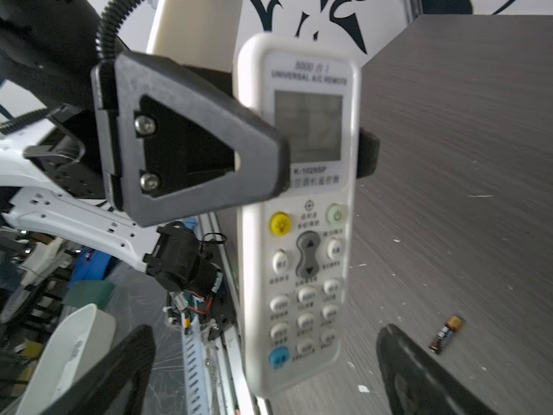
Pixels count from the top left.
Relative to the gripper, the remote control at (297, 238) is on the right.
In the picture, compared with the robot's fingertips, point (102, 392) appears lower.
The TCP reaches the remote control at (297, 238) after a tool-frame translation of 12 mm right, 33 mm up and 13 mm forward.
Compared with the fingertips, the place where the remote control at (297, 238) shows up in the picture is higher.
